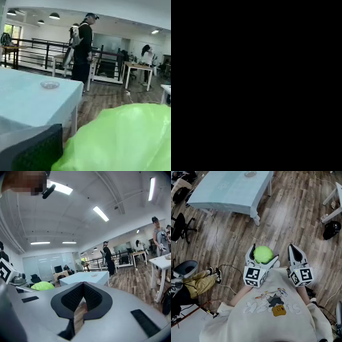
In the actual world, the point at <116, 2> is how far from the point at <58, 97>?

around 3.47 meters

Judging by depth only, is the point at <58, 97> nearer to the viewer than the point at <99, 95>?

yep

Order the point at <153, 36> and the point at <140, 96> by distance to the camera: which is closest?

the point at <140, 96>

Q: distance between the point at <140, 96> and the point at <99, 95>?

around 1.10 meters

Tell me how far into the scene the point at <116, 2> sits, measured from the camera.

around 3.06 meters

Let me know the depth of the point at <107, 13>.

around 3.22 meters

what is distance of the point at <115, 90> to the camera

around 3.27 meters

